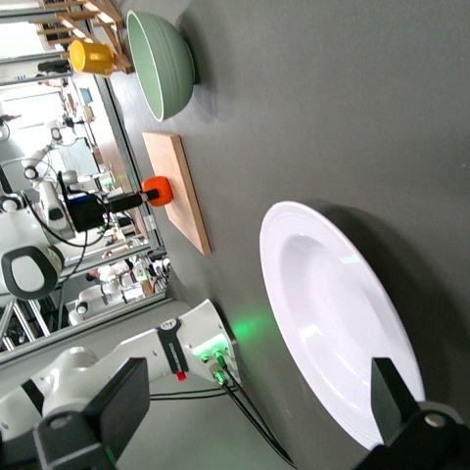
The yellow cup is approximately 61 mm in width.
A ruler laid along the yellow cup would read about 96 mm.
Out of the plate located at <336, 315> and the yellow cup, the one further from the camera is the yellow cup.
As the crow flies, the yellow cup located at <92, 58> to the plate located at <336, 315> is 814 mm.
